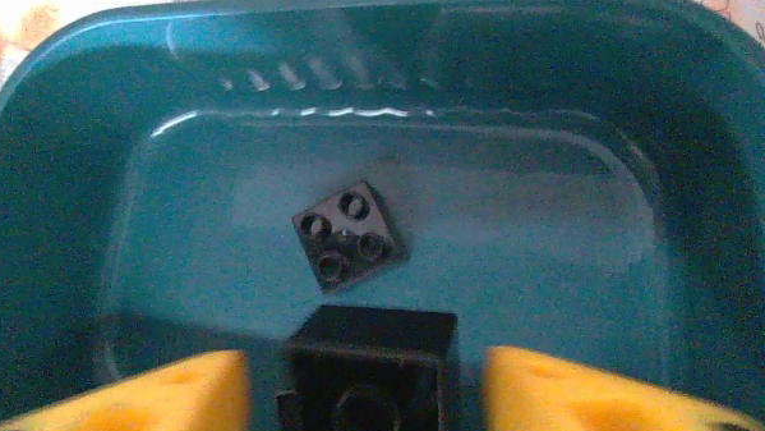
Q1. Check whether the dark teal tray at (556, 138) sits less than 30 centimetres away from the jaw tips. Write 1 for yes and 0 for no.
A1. 1

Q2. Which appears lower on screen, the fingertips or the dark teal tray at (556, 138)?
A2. the fingertips

